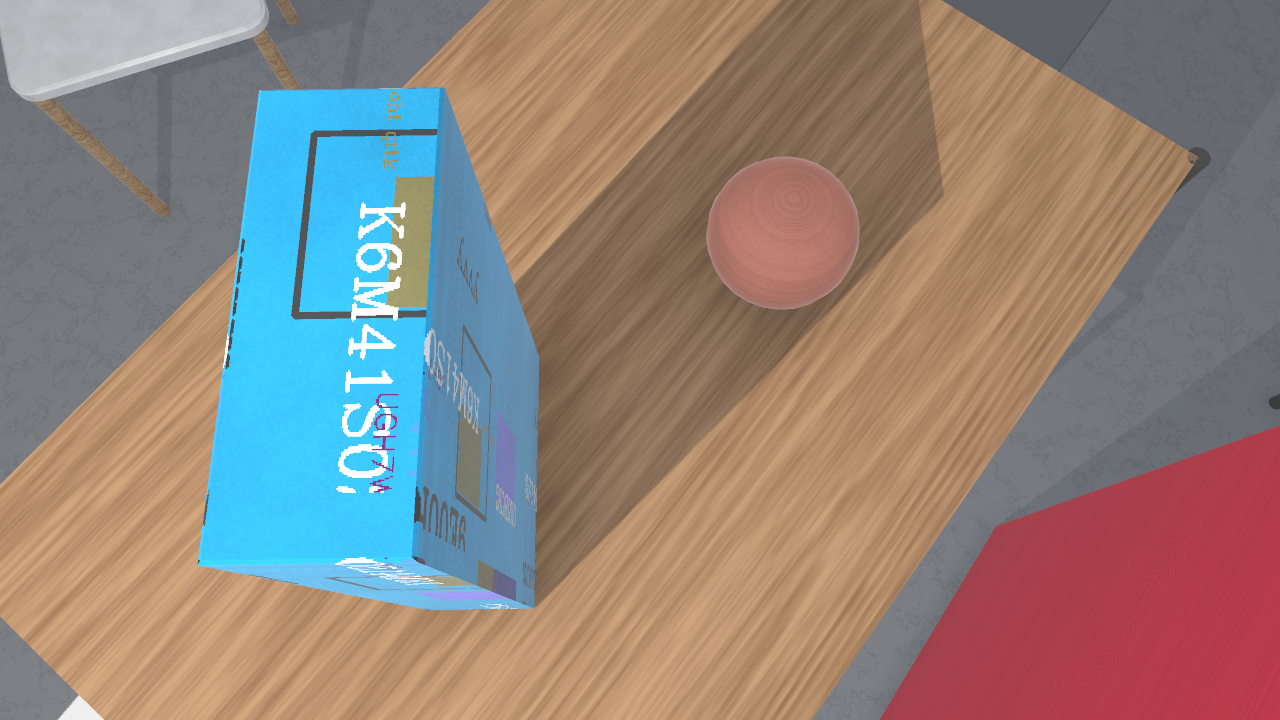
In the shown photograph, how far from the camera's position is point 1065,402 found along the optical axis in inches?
72.08

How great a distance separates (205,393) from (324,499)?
22.5 cm

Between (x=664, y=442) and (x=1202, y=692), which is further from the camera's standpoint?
(x=1202, y=692)

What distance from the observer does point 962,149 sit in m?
0.386

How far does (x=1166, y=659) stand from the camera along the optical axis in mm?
886

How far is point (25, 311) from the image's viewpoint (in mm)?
1896

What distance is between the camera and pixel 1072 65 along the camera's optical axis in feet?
6.797

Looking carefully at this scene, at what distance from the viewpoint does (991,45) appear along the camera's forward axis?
40.2cm

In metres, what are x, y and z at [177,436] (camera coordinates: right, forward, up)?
(-0.177, 0.349, -0.029)

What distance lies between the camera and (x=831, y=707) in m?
1.658

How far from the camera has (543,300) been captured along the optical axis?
36.6 cm

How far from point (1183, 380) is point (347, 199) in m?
2.030

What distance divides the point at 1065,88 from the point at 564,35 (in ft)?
0.720

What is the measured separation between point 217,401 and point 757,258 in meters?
0.214

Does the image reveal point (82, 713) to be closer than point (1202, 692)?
No

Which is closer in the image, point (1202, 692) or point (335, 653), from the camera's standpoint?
point (335, 653)

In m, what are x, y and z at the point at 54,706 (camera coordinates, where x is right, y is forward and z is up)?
(-1.067, 1.661, -0.631)
